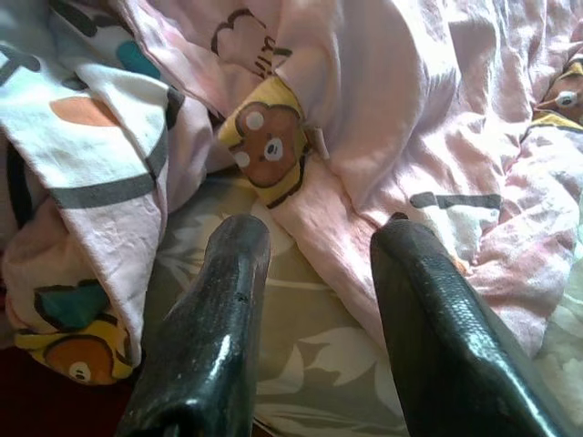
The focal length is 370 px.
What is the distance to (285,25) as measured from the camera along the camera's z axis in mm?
202

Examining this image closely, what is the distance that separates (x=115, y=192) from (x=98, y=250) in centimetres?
2.8

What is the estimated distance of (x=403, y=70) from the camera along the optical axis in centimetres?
19.5

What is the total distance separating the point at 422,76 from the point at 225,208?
0.442ft

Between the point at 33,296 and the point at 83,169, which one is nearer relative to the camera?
the point at 83,169

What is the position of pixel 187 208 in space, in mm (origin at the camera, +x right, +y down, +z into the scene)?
(-65, -7, 226)

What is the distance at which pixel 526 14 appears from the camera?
25.9 cm

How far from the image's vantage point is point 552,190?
0.209 metres

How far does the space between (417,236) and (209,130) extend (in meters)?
0.154

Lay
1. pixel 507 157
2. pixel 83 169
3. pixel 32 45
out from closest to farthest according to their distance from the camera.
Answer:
1. pixel 83 169
2. pixel 32 45
3. pixel 507 157

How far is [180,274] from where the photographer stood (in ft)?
0.709

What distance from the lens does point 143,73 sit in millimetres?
209

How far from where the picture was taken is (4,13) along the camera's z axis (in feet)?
0.589

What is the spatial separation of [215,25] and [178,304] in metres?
0.233

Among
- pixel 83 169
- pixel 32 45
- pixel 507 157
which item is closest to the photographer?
pixel 83 169

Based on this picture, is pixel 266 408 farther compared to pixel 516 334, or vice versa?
pixel 266 408

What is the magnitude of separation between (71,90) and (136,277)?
0.101m

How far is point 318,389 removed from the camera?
216mm

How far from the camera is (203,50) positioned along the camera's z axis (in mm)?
239

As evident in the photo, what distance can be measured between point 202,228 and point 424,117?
0.489ft

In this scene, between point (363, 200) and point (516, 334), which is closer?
point (516, 334)

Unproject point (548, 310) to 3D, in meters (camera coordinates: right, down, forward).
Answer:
(0.128, 0.046, 0.180)

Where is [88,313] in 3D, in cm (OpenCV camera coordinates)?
(-11.1, 5.2, 19.8)
